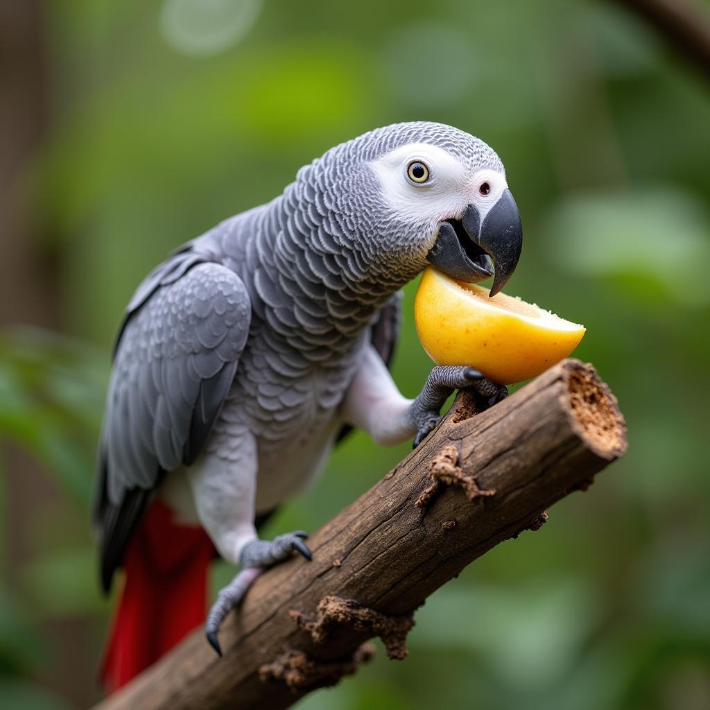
What's the range from the camera to the yellow fruit slice?
43.5 centimeters, roughly.
Would you say the point at <699, 593> or the african grey parrot is farther from the camera?
Farther: the point at <699, 593>
Any idea how far the point at <284, 352> is from the african grey parrot at <278, 365>?
They're about 0.7 centimeters apart.
